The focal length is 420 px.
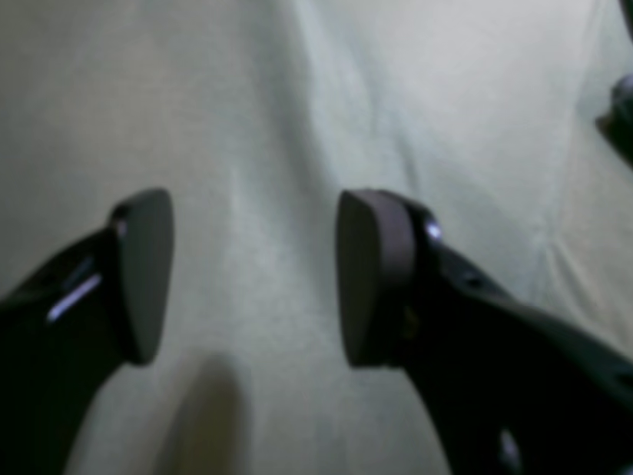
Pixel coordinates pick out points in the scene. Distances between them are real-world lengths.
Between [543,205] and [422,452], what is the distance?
144 millimetres

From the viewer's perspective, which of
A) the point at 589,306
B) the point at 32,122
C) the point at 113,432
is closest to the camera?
the point at 113,432

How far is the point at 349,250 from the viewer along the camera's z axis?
10.9 centimetres

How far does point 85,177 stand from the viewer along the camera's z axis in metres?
0.17

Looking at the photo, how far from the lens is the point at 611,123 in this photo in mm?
280

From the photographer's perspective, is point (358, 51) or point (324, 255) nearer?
point (324, 255)

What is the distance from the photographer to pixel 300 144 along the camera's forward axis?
210mm

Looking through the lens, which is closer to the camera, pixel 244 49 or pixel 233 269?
pixel 233 269

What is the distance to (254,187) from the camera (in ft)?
0.63

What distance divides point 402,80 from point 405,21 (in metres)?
0.05

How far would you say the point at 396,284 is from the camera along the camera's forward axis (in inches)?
3.48

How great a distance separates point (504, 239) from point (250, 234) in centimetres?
12.6

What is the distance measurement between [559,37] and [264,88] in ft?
0.71

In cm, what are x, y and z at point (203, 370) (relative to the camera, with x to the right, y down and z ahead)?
(-4.3, 5.1, 15.4)

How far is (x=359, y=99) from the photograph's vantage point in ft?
0.77

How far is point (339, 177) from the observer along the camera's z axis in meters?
0.21

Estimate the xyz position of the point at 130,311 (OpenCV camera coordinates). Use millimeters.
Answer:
(-40, 16, 85)

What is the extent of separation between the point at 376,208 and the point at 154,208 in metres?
0.06

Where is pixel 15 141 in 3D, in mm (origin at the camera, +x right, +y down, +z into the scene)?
(-133, -43, 168)

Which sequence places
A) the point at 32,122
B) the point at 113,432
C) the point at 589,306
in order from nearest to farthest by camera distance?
the point at 113,432 → the point at 32,122 → the point at 589,306

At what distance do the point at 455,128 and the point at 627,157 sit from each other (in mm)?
109

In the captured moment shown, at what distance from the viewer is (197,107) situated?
7.96 inches

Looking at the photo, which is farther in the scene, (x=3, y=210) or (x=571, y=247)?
(x=571, y=247)
